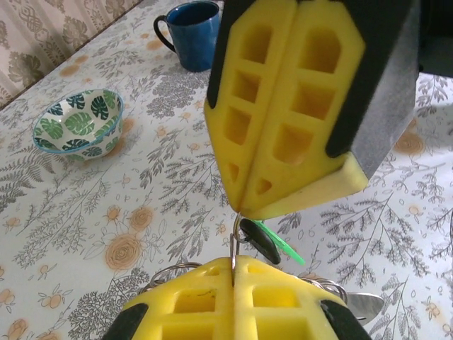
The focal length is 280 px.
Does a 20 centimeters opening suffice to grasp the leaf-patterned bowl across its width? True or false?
true
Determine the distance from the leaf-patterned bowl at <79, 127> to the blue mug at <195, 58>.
approx. 21.7 centimeters
